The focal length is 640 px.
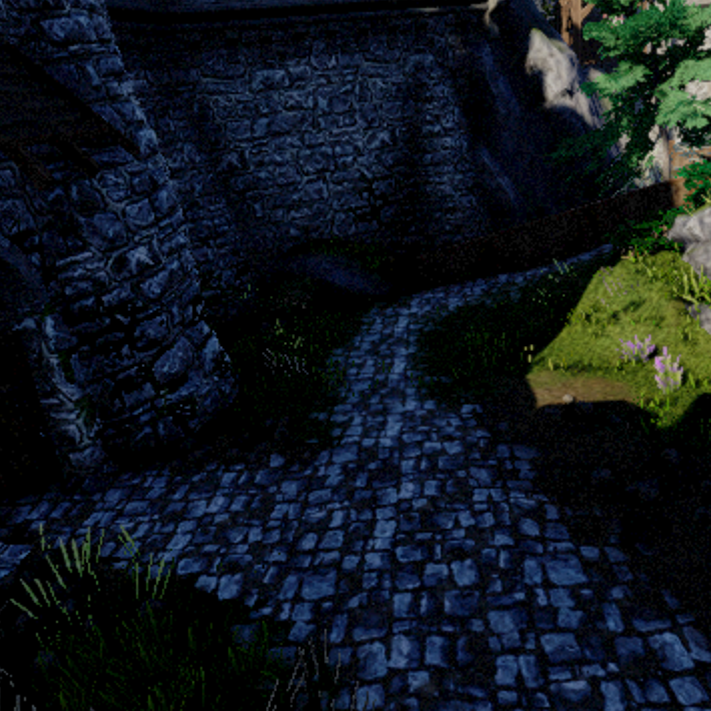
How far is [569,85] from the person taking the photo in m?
21.1

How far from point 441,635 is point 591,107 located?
66.8 ft

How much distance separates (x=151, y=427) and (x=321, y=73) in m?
12.4

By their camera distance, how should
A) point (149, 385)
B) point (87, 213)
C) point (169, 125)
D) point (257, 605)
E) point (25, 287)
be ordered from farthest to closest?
1. point (169, 125)
2. point (149, 385)
3. point (87, 213)
4. point (25, 287)
5. point (257, 605)

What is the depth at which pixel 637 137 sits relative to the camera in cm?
1845

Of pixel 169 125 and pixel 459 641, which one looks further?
pixel 169 125

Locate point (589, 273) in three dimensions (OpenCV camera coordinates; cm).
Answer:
(535, -190, 1459)

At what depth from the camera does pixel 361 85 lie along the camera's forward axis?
19.2 metres

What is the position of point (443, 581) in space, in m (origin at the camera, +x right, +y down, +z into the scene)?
(0.98, 2.51, 7.24)

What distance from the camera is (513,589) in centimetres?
698

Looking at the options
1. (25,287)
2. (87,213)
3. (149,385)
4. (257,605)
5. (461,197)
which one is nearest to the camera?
(257,605)

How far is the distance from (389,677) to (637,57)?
17500 mm

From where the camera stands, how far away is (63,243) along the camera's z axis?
987 cm

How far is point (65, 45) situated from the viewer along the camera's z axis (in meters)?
9.75

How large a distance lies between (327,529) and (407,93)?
51.4 ft

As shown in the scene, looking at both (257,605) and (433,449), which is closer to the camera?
(257,605)

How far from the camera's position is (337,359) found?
14.1 metres

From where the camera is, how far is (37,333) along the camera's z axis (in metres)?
9.43

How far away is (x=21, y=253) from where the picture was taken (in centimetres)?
885

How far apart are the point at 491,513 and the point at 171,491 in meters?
4.83

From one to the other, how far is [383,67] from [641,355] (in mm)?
12458

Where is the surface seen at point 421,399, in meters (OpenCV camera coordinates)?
(1.20, 0.79, 11.75)

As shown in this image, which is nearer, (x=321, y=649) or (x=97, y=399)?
(x=321, y=649)
